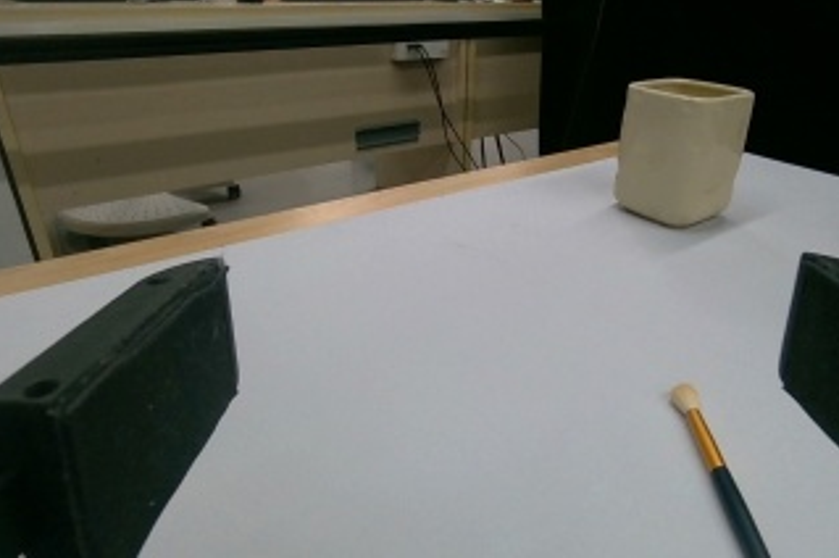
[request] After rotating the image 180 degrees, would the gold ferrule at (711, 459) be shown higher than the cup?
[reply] yes
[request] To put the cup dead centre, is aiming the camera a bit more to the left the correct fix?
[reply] no
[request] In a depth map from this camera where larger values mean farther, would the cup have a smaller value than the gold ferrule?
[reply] no
